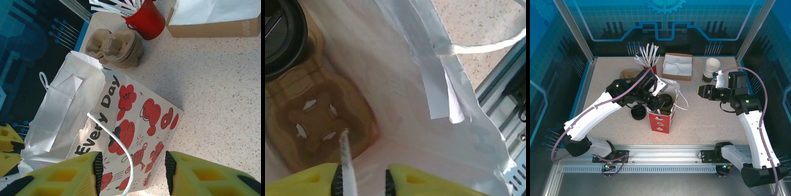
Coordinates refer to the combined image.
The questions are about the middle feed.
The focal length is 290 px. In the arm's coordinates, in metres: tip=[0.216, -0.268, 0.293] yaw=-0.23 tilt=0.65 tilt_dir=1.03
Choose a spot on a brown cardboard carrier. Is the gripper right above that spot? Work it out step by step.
Brown cardboard carrier: at (318, 117)
Going straight down, the gripper lands at: (314, 131)
Error right in the image: about 0.003 m
Error up in the image: about 0.017 m
Image right, in the arm's axes = (cos(yaw), sin(yaw)) = (cos(-0.23), sin(-0.23)) = (0.974, -0.228)
Image up, in the arm's axes = (-sin(yaw), cos(yaw)) = (0.228, 0.974)
Move = error right * image right + error up * image up = 0.003 * (0.974, -0.228) + 0.017 * (0.228, 0.974) = (0.007, 0.016) m
Goal = tip + move = (0.216, -0.268) + (0.007, 0.016) = (0.223, -0.252) m
Distance to move = sqrt(0.007^2 + 0.016^2) = 0.017 m
Lined up (within 0.02 m)? 0.017 < 0.02, so yes
